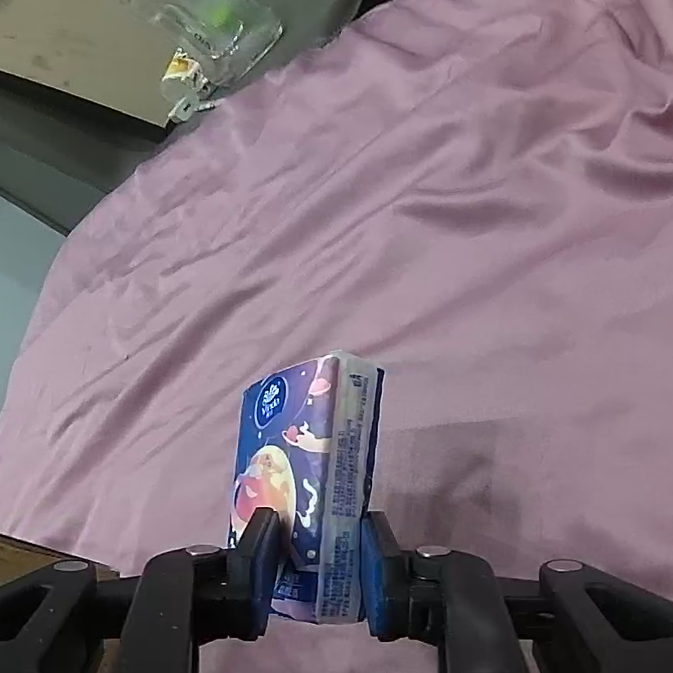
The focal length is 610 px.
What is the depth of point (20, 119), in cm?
72.9
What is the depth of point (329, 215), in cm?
31.7
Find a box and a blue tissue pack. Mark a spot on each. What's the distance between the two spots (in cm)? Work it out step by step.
Box: at (8, 558), depth ~ 23.6 cm
Blue tissue pack: at (307, 467), depth ~ 14.0 cm
Difference across the image ~ 14.7 cm
Depth difference = 23.6 - 14.0 = 9.6 cm
Straight-line distance = sqrt(difference across the image**2 + depth difference**2) = sqrt(14.7**2 + 9.6**2) = 17.6 cm
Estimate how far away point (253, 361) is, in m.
0.313
